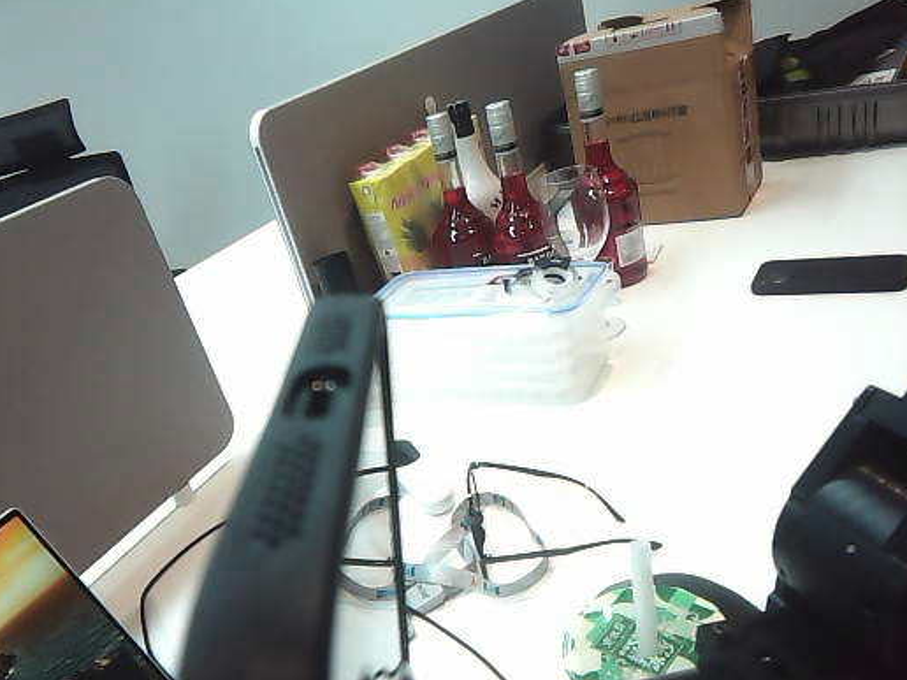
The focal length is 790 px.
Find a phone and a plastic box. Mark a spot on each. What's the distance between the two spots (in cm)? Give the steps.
Phone: at (881, 273), depth ≈ 91.4 cm
Plastic box: at (510, 334), depth ≈ 83.7 cm
Gap across the image ≈ 43.6 cm
Depth gap = 91.4 − 83.7 = 7.7 cm
Total distance = √(gap across the image² + depth gap²) = √(43.6² + 7.7²) = 44.3 cm
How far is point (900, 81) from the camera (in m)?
1.232
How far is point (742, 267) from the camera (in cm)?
105.4
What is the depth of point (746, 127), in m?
1.213
